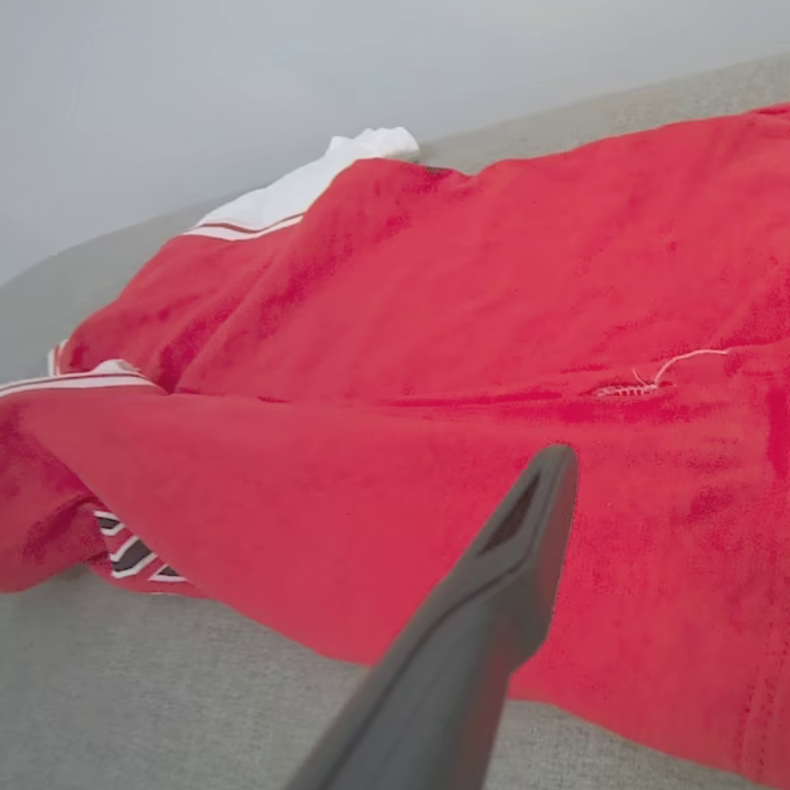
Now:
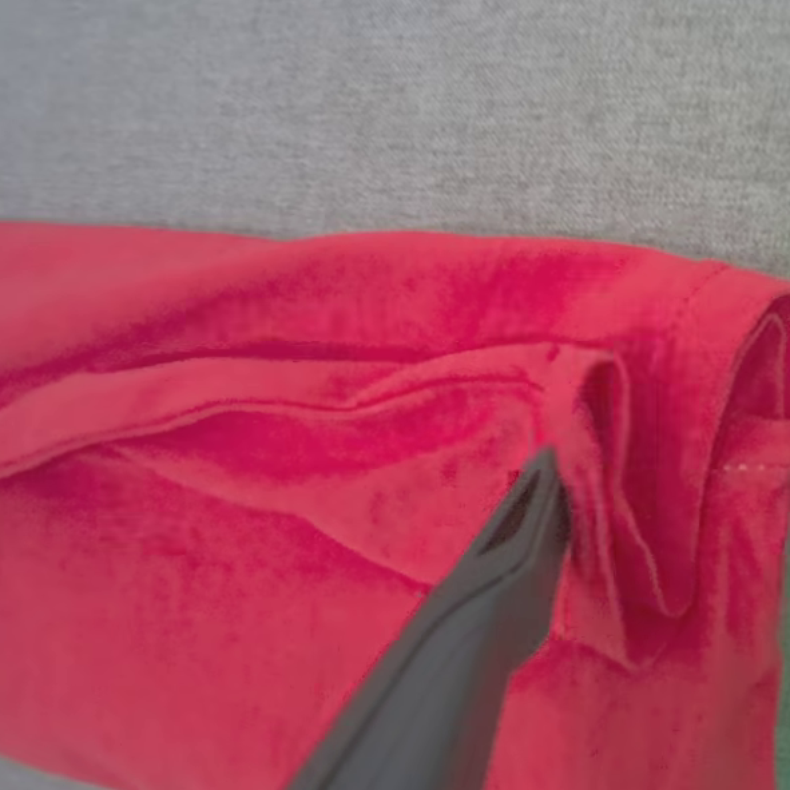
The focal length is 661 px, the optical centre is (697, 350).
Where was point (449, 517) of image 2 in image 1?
[757, 678]
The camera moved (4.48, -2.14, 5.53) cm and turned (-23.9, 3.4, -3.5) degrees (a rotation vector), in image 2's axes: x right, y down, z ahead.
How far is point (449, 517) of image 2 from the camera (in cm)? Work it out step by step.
Match in image 1: (757, 678)
Lens distortion: small
With the camera's turn undone = (757, 678) rotated by (23.9, -3.4, 3.5) degrees = (703, 380)
Parallax in x = 703 − 449 = 254 px
Pixels from centre = 703 − 697 = 6 px
Depth = (focal length × move right − pixels from centre × move ahead) ÷ parallax = (661 × 4.48 − 6 × 5.53) ÷ 254 = (2961.28 − 33.18) ÷ 254 = 2928.1 ÷ 254 = 11.5 cm
